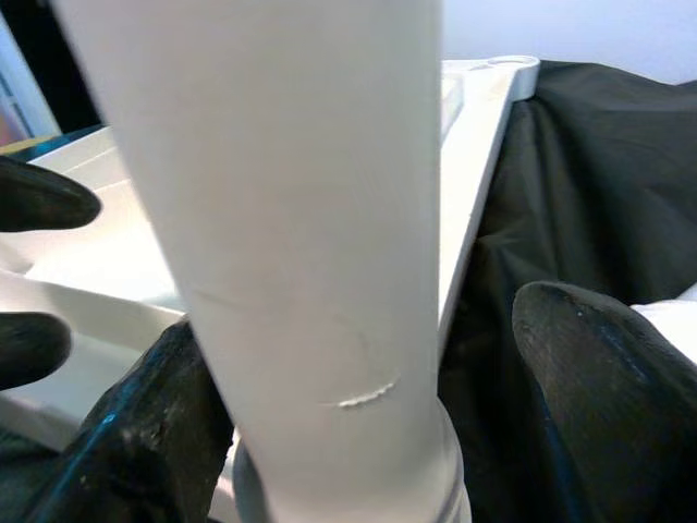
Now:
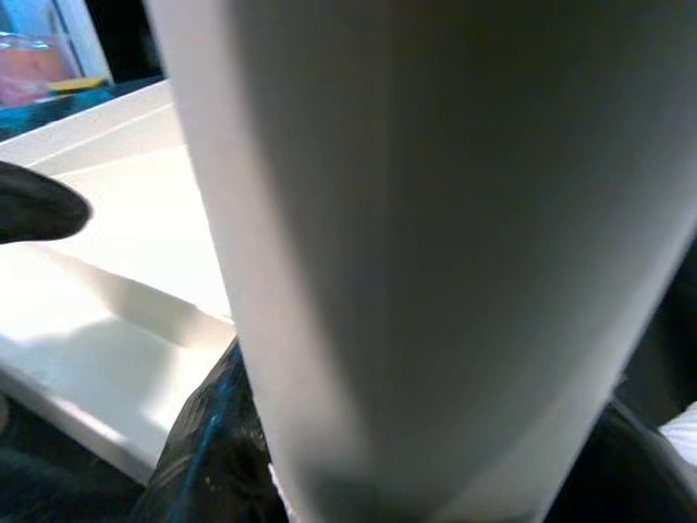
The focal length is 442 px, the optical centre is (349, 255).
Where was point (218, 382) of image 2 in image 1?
on the gripper
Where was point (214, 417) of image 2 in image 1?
on the gripper
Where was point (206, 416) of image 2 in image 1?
on the gripper
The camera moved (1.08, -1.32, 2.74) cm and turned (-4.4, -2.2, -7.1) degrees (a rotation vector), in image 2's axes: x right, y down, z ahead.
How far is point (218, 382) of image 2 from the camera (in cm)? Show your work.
Same point in image 1: it moves with the camera, so can't triangulate
Depth by eye ≈ 6.4 cm
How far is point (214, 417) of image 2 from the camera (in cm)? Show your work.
Same point in image 1: it moves with the camera, so can't triangulate
Depth by eye ≈ 6.1 cm
